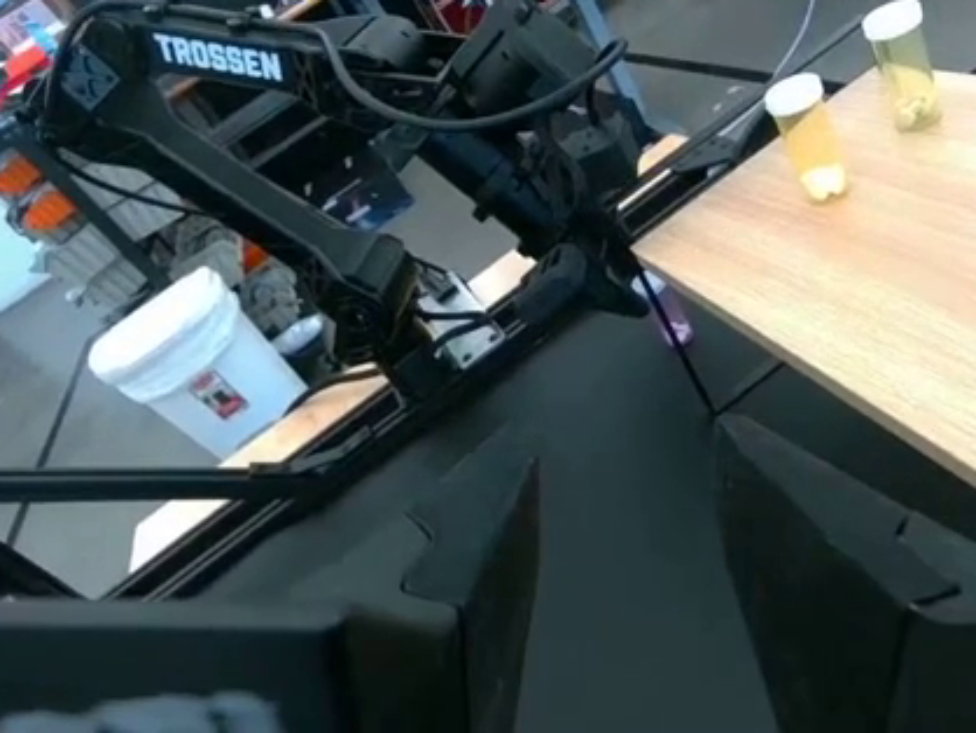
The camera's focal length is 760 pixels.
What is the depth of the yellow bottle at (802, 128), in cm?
37.7
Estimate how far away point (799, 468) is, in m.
0.085
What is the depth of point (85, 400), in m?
3.513
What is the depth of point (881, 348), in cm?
29.4
